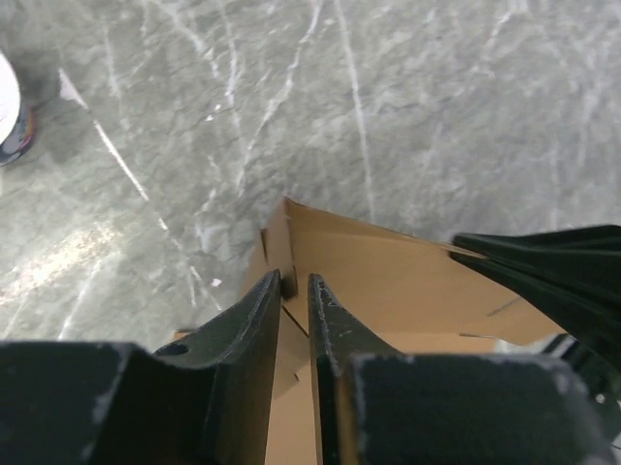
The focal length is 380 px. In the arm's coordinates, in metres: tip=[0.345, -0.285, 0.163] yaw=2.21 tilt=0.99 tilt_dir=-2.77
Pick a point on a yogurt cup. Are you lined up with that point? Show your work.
Yogurt cup: pixel (16, 115)
Going straight down, the gripper lands at: (229, 267)
Offset right in the picture ≈ -0.117 m
Offset up in the picture ≈ 0.076 m
Picture right, in the arm's axes = (cos(yaw), sin(yaw)) = (cos(2.21), sin(2.21)) = (-0.597, 0.803)
Picture up, in the arm's axes = (-sin(yaw), cos(yaw)) = (-0.803, -0.597)
Move = offset right × picture right + offset up × picture up = -0.117 × (-0.597, 0.803) + 0.076 × (-0.803, -0.597) = (0.009, -0.139) m
New position = tip + move = (0.345, -0.285) + (0.009, -0.139) = (0.354, -0.424) m
Distance to move = √(0.009² + (-0.139)²) = 0.139 m
Lined up (within 0.02 m)? 0.139 ≥ 0.02, so no
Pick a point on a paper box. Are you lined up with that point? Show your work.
Paper box: pixel (425, 302)
Going straight down, the gripper lands at: (229, 267)
Offset right in the picture ≈ 0.125 m
Offset up in the picture ≈ -0.023 m
Picture right, in the arm's axes = (cos(yaw), sin(yaw)) = (cos(2.21), sin(2.21)) = (-0.597, 0.803)
Picture up, in the arm's axes = (-sin(yaw), cos(yaw)) = (-0.803, -0.597)
Move = offset right × picture right + offset up × picture up = 0.125 × (-0.597, 0.803) + (-0.023) × (-0.803, -0.597) = (-0.056, 0.114) m
New position = tip + move = (0.345, -0.285) + (-0.056, 0.114) = (0.289, -0.171) m
Distance to move = √((-0.056)² + 0.114²) = 0.127 m
Lined up (within 0.02 m)? 0.127 ≥ 0.02, so no
